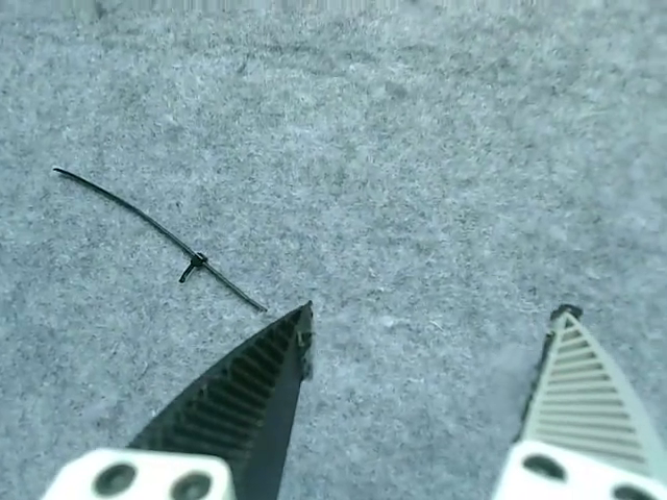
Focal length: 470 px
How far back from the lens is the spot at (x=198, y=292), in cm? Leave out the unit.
19.0
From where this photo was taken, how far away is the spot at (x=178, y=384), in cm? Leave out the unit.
19.3
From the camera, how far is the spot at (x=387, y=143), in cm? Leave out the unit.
17.2
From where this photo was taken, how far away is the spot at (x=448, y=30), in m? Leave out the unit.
0.166
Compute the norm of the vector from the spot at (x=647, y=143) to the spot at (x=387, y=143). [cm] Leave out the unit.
8.5
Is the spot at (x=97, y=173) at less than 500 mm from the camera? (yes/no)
Yes.
